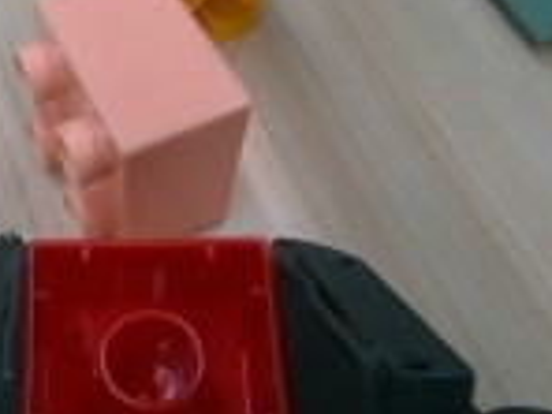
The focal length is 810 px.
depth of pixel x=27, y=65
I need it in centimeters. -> 11 cm
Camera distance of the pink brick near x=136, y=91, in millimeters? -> 109 mm
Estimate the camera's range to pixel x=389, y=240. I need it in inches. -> 5 in
